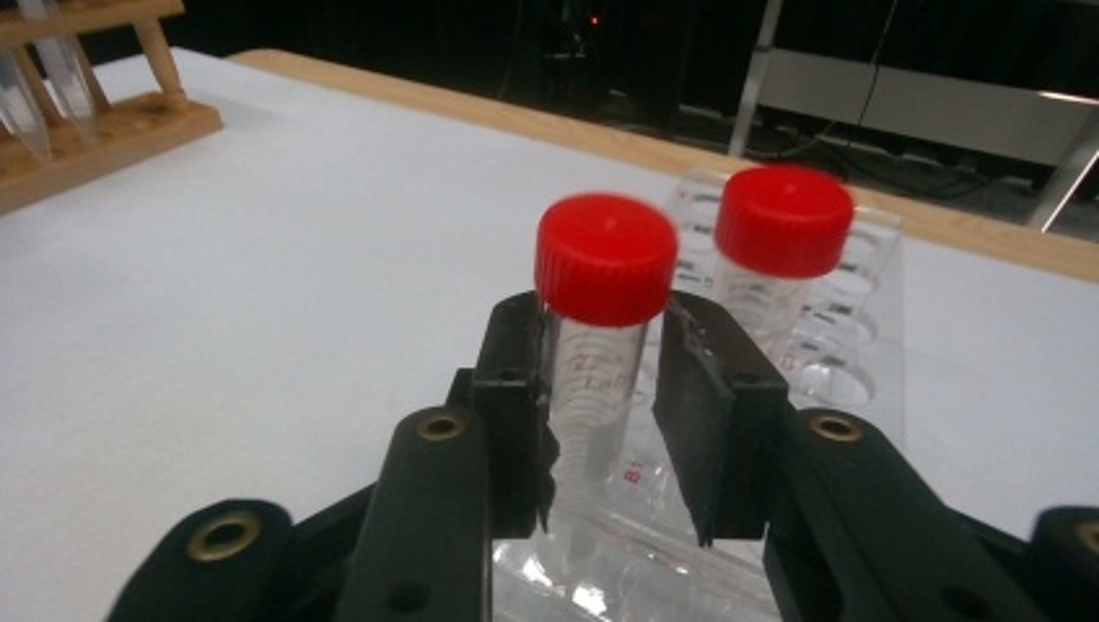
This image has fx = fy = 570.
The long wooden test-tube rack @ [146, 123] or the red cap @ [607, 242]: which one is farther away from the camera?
long wooden test-tube rack
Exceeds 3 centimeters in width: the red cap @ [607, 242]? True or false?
False.
